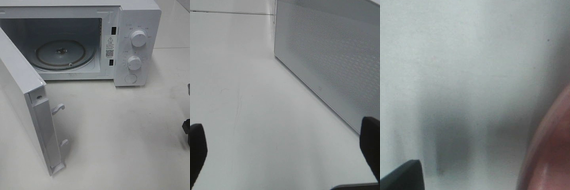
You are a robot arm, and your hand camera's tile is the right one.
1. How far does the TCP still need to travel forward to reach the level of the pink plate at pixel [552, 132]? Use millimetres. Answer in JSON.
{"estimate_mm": 10}
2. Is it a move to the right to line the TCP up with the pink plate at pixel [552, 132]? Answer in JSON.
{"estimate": true}
